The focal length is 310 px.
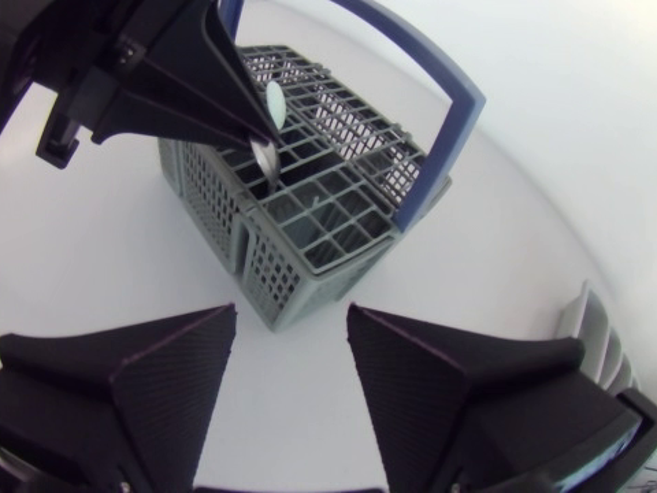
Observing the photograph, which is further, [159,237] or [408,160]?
[159,237]

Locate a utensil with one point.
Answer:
(274, 102)

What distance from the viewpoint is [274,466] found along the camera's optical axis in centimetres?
18.9

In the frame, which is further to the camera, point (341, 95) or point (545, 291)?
point (545, 291)

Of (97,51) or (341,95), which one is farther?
(341,95)

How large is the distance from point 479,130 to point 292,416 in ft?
2.041

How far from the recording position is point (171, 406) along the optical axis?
0.216 ft

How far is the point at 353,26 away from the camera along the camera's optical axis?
615 mm

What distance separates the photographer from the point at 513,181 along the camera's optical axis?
0.508 m

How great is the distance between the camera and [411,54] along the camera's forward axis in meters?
0.109

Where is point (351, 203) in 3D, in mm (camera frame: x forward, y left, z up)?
(179, -13, 25)

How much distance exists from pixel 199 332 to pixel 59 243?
0.813 ft

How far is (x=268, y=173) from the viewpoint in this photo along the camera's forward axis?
0.152 meters

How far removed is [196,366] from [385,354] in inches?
2.21

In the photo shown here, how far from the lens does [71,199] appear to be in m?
0.236

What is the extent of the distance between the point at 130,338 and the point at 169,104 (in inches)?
3.62

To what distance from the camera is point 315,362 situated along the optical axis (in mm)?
243

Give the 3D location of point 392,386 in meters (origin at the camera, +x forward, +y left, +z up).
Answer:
(0.082, -0.019, -0.040)
